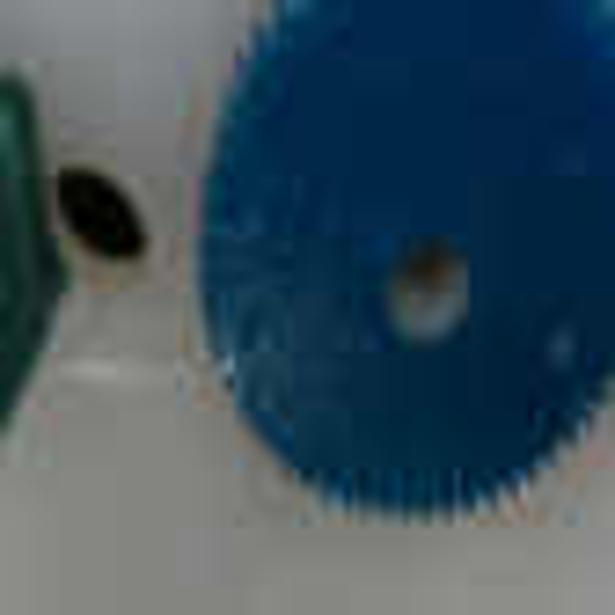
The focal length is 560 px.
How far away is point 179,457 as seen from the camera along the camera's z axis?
33.8 cm

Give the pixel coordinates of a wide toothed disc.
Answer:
[399, 274]

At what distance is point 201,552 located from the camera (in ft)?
1.15

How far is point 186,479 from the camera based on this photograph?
0.34m

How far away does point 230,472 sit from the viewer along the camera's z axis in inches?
13.32
